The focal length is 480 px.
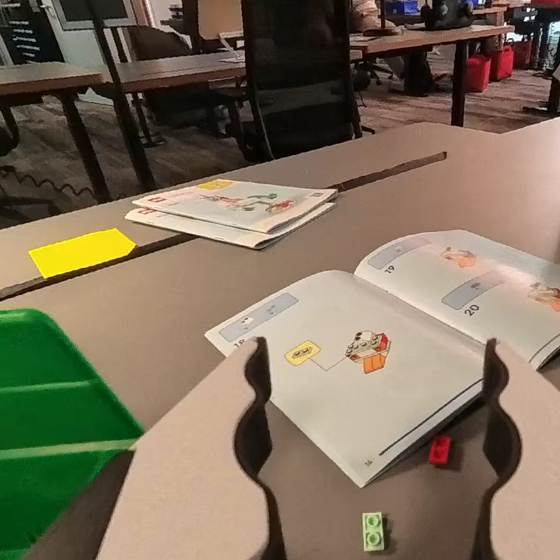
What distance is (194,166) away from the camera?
12.536ft

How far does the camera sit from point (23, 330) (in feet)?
0.538

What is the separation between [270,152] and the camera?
221.0 cm

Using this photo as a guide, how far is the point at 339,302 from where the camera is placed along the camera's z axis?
0.328 meters

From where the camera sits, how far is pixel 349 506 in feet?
0.626

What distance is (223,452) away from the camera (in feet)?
0.293

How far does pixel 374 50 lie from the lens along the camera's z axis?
8.949 feet

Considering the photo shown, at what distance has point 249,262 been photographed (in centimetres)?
43.5

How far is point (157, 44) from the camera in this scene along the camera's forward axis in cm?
483.9
